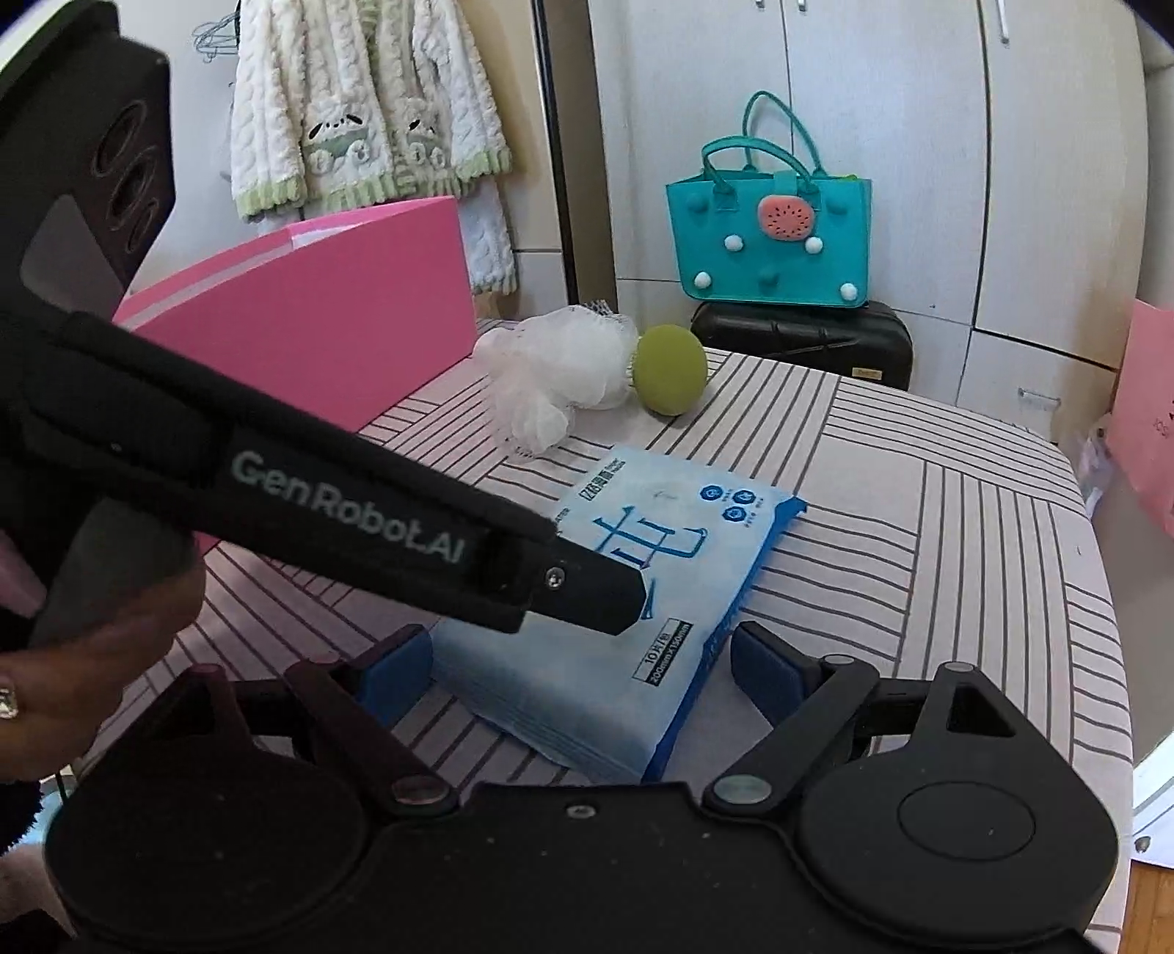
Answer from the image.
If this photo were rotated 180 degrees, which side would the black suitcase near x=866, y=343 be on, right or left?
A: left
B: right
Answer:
A
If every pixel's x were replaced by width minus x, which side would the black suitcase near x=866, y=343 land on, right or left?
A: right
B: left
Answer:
B
